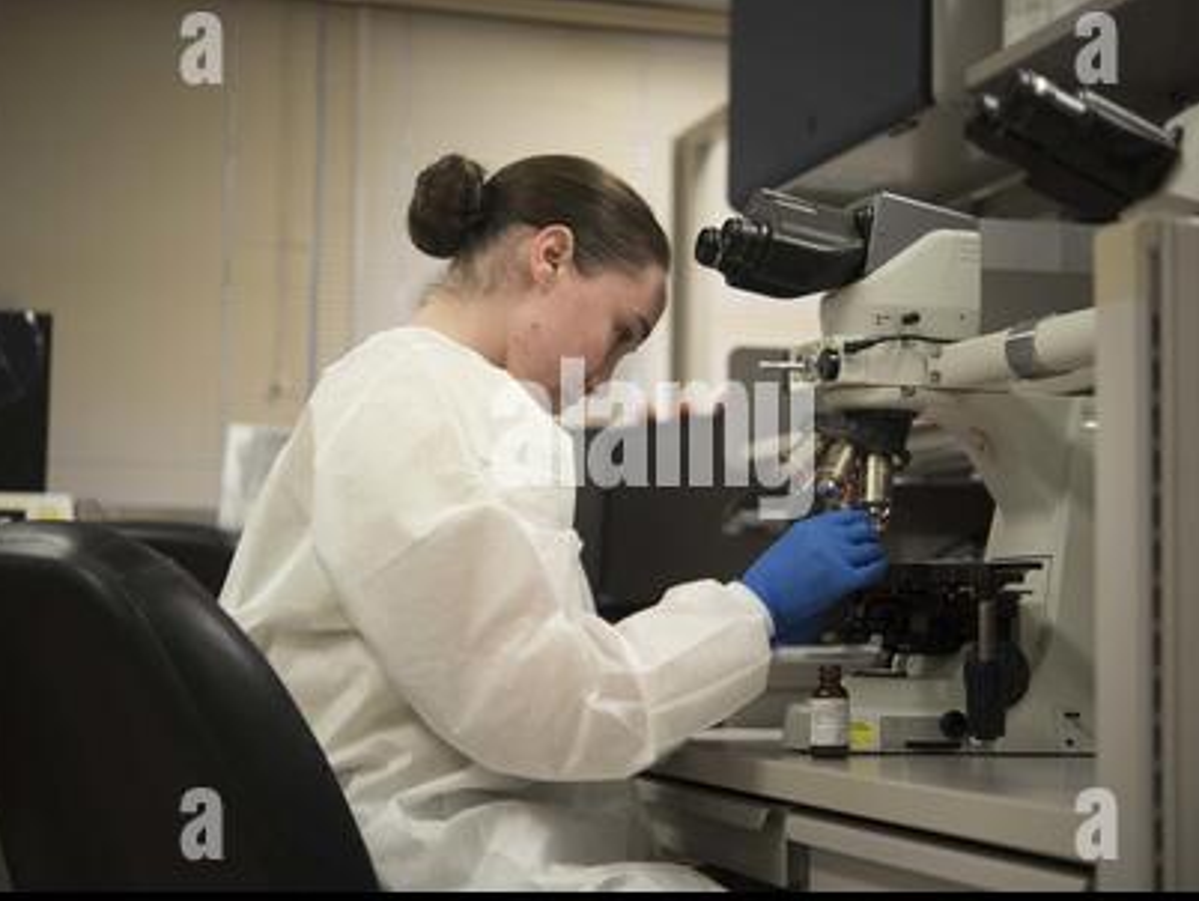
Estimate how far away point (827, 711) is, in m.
1.250
